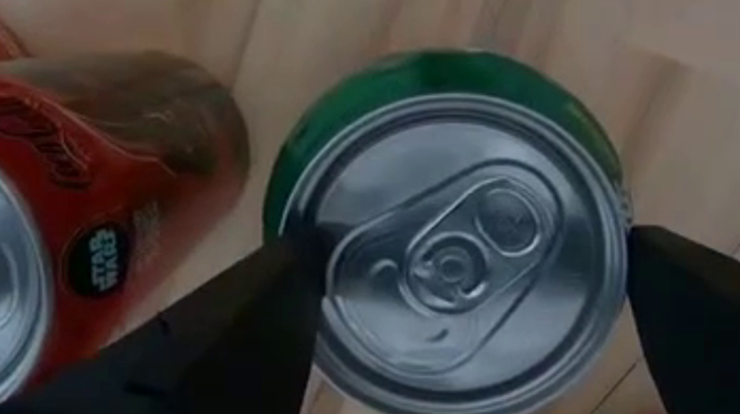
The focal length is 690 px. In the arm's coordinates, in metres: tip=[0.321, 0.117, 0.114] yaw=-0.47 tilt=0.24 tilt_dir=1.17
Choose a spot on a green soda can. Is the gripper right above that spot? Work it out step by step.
Green soda can: at (449, 262)
Where the gripper would land: (466, 260)
Offset right in the image: about -0.002 m
Offset up in the image: about 0.000 m
Image right, in the arm's axes = (cos(yaw), sin(yaw)) = (cos(-0.47), sin(-0.47)) = (0.892, -0.453)
Image up, in the arm's axes = (-sin(yaw), cos(yaw)) = (0.453, 0.892)
Move = offset right * image right + offset up * image up = -0.002 * (0.892, -0.453) + 0.000 * (0.453, 0.892) = (-0.002, 0.001) m
New position = tip + move = (0.321, 0.117) + (-0.002, 0.001) = (0.319, 0.118) m
Length of the move = sqrt((-0.002)^2 + 0.001^2) = 0.002 m
Lined up (within 0.02 m)? 0.002 < 0.02, so yes
